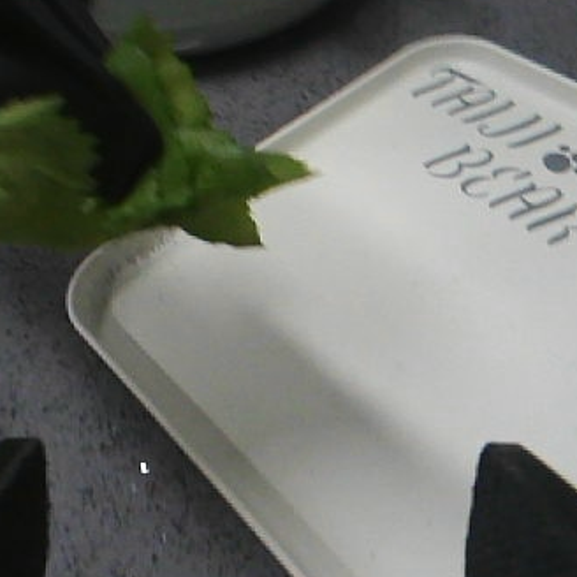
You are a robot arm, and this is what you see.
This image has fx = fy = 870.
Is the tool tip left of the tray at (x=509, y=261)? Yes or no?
Yes

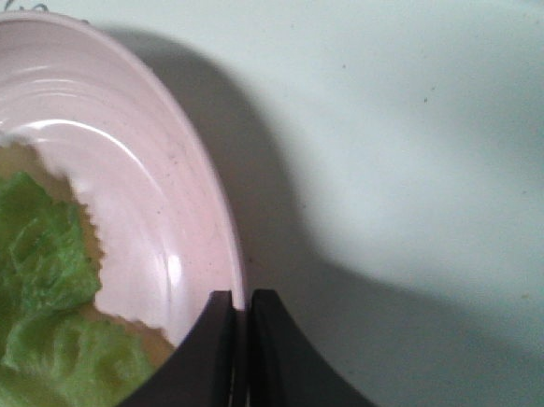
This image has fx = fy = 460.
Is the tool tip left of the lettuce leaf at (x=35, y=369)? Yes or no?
No

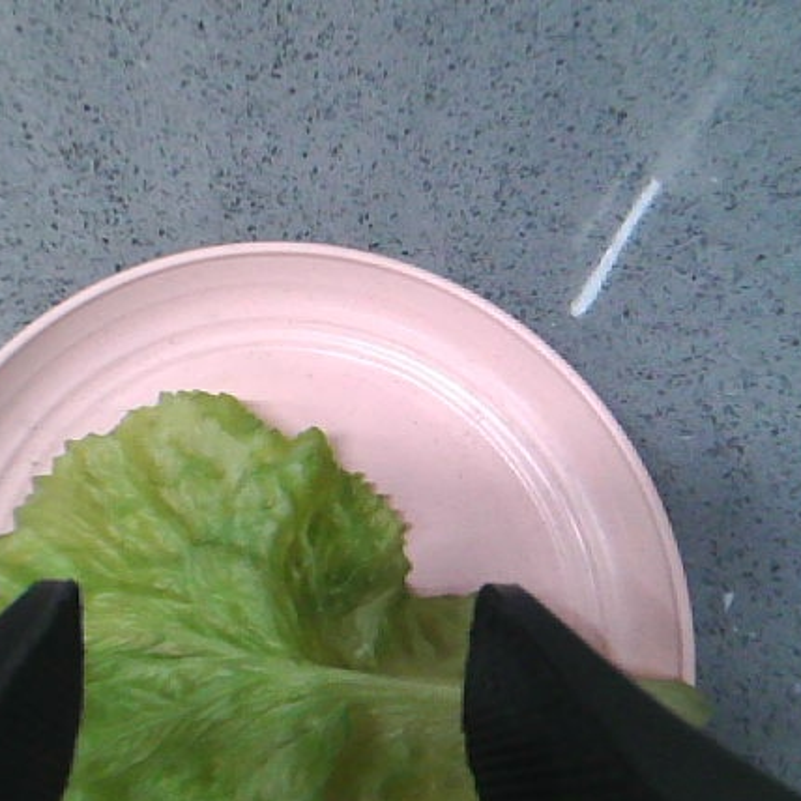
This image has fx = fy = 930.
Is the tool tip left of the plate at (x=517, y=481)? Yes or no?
Yes

